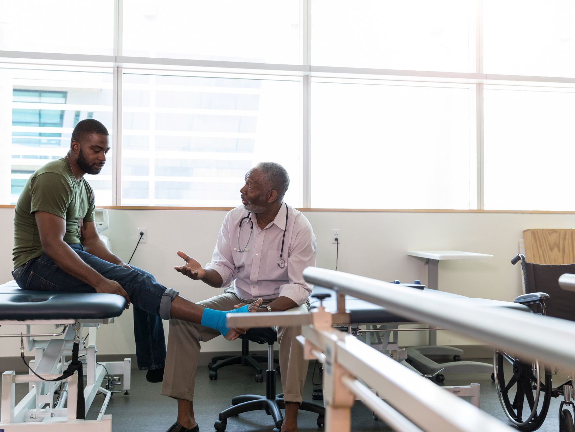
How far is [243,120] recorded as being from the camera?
3647 millimetres

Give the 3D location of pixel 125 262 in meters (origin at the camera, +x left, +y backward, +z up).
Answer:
(1.08, -3.28, -0.31)

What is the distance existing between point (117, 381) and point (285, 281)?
109cm

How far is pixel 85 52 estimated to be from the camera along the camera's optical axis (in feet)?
11.2

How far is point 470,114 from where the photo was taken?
3.93 metres

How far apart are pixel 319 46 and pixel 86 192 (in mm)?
2139

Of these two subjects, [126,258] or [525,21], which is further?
[525,21]

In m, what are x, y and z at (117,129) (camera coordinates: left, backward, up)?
(1.18, -3.42, 0.60)

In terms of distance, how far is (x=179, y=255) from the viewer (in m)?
2.17

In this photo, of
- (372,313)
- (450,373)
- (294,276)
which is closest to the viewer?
(372,313)

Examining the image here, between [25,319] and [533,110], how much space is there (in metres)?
3.90

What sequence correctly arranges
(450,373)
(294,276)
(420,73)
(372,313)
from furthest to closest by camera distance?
(420,73) > (450,373) > (294,276) > (372,313)

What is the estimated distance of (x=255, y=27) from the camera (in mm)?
3657

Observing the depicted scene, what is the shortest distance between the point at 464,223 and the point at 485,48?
4.56 feet

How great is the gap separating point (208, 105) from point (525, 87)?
252 cm

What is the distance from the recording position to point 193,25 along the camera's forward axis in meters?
3.59

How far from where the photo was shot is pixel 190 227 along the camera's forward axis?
3.34m

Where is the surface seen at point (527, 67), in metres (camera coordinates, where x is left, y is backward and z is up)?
(-1.90, -3.97, 1.17)

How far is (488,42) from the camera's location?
3906 millimetres

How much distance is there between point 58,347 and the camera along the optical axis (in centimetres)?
188

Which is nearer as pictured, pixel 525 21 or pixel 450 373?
pixel 450 373

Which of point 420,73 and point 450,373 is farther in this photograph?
point 420,73

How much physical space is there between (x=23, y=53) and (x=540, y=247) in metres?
3.90
